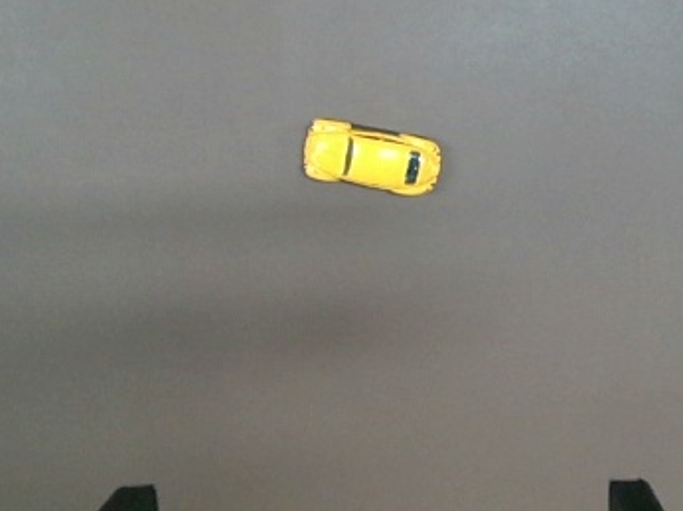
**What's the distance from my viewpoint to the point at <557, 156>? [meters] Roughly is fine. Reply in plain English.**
From the viewpoint of this photo, the point at <557, 156> is 0.59 meters away.

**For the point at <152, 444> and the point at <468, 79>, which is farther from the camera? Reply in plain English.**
Of the two, the point at <152, 444> and the point at <468, 79>, the farther is the point at <152, 444>.

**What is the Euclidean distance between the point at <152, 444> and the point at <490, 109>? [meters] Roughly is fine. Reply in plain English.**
Measured in 3D, the distance from the point at <152, 444> to the point at <490, 109> is 0.41 meters.

